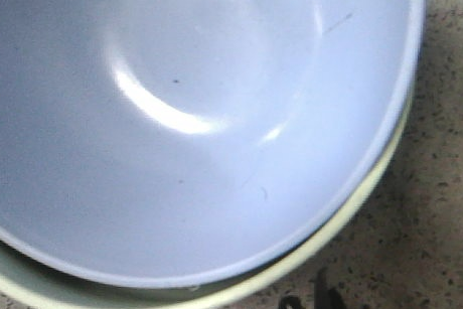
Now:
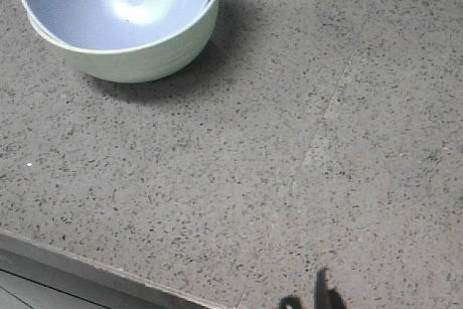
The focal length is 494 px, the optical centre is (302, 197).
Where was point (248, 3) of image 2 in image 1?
[460, 49]
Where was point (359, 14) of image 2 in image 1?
out of view
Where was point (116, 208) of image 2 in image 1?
out of view
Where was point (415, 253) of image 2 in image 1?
out of view
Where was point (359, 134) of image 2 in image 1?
out of view
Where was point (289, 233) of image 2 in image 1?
out of view
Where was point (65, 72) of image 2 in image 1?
hidden
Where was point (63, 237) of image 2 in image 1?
out of view
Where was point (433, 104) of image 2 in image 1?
out of view
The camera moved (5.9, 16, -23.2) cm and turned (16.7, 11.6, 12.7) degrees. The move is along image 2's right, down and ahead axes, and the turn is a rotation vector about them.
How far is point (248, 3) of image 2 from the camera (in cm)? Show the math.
Match in image 1: (460, 49)
Lens distortion: small
Corrected for the turn = (460, 49) rotated by (-16.7, -11.6, -12.7) degrees = (333, 181)
Disparity in y = 181 - 3 = 178 px
Pixels from centre = 181 - 197 = -16 px
Depth = (focal length * move down - pixels from centre * move ahead) / disparity = (494 * 16 - (-16) * (-23.2)) / 178 = (7904 - 371.2) / 178 = 7532.8 / 178 = 42.3 cm
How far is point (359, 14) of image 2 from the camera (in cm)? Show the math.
Match in image 1: out of view, so can't triangulate
Depth: about 41.7 cm
